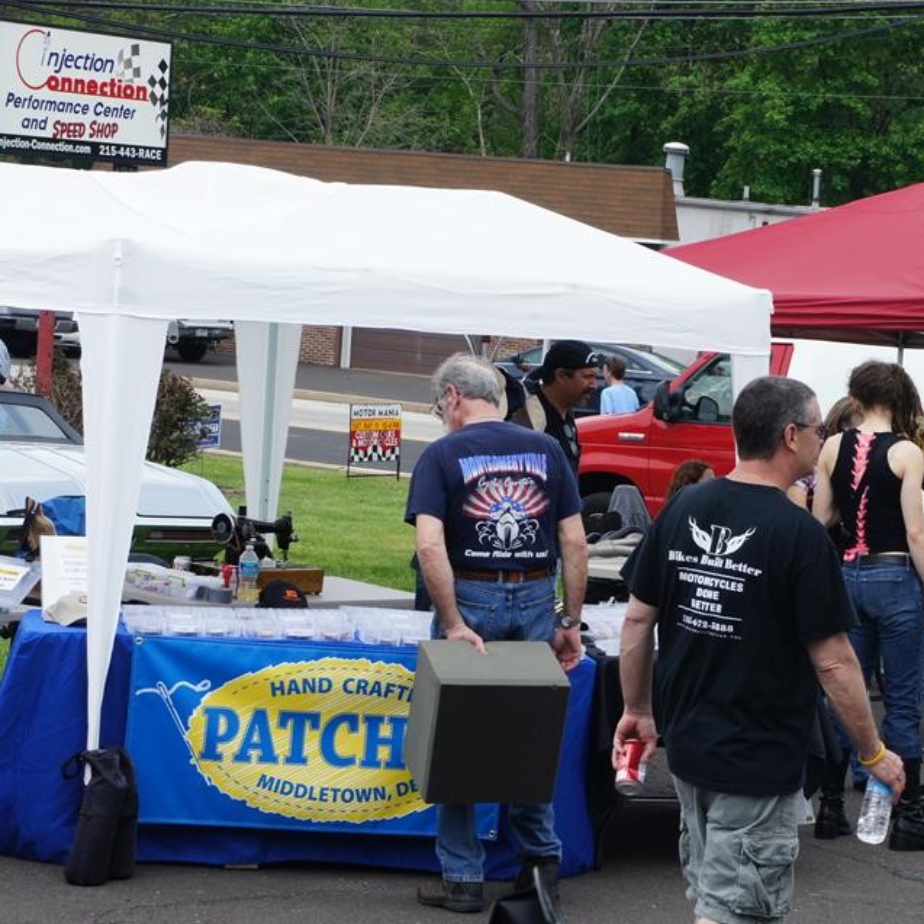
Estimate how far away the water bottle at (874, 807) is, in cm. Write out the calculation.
Endpoints: (883, 784), (868, 845)
True size ≈ 14.0 cm
Size in pixels = √((883 - 868)² + (845 - 784)²) = 63 px
Focal length ≈ 3380 px
Depth = focal length × true size / size in pixels = 3380 × 14.0 / 63 = 751.1 cm
